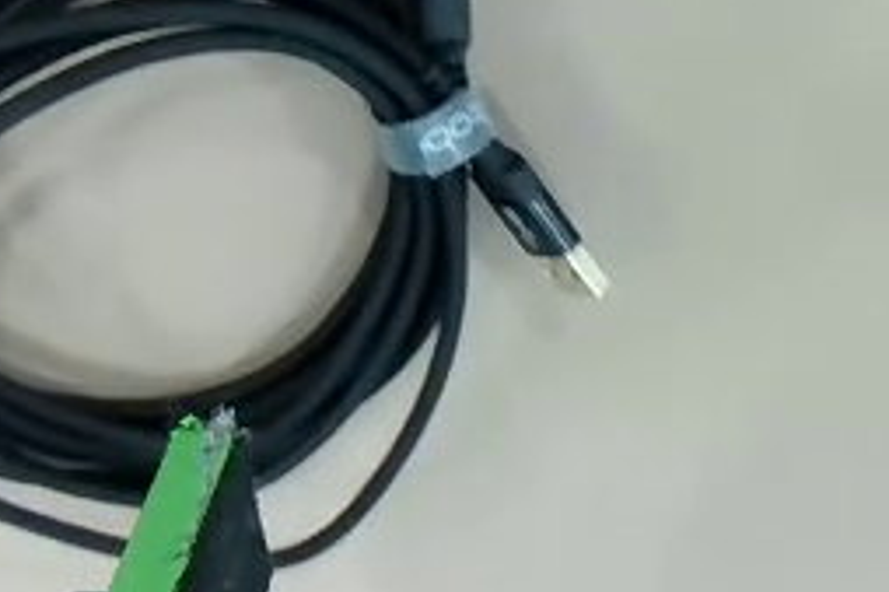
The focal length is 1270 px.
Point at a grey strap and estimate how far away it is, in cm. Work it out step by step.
Location: (428, 134)
Opposite edges: (385, 164), (486, 116)
Size in pixels = √((486 - 385)² + (164 - 116)²) = 112 px
Actual size ≈ 2.0 cm
Depth = focal length × actual size / size in pixels = 1270 × 2.0 / 112 = 22.7 cm
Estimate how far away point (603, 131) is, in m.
0.253
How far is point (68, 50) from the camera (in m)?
0.201
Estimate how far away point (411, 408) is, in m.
0.238
